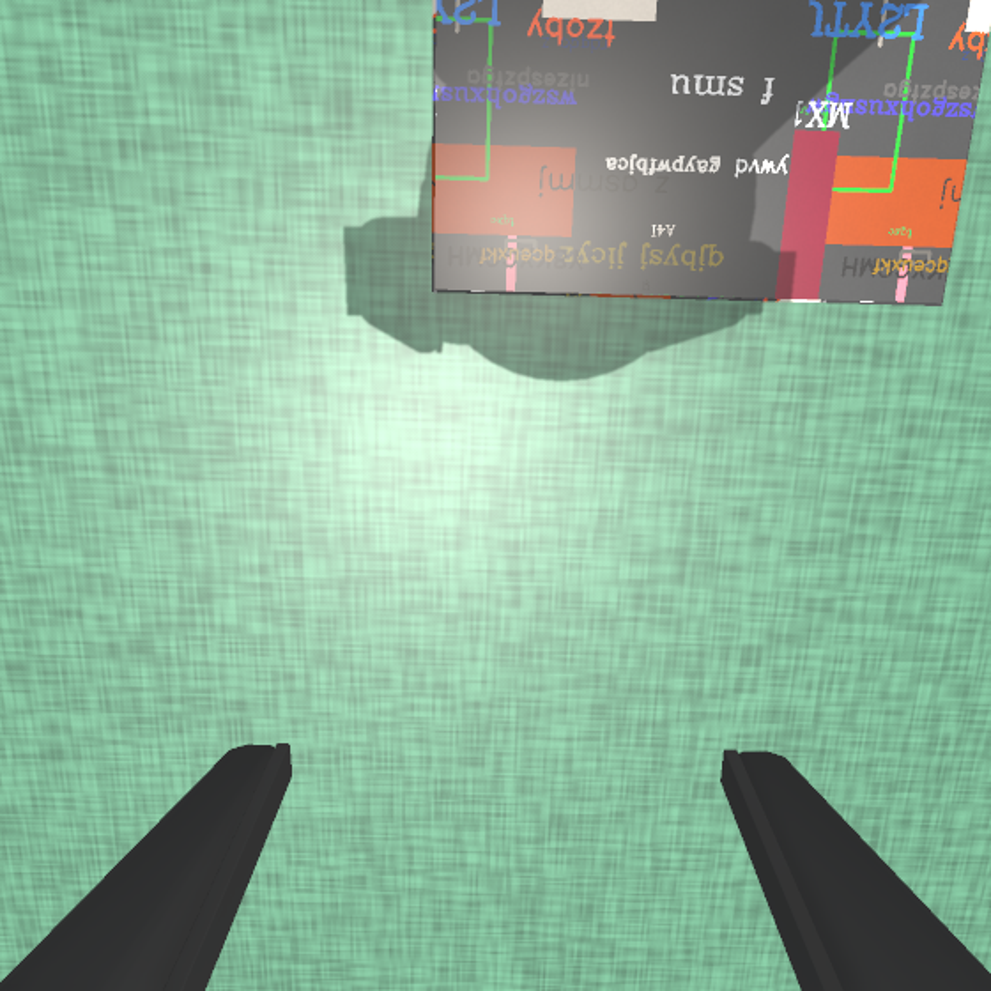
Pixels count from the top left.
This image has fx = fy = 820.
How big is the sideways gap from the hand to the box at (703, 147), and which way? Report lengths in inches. 1.9 right
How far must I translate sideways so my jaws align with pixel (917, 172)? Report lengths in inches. 4.1 right
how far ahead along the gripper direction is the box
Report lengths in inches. 5.3
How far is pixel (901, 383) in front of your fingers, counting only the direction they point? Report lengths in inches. 6.7
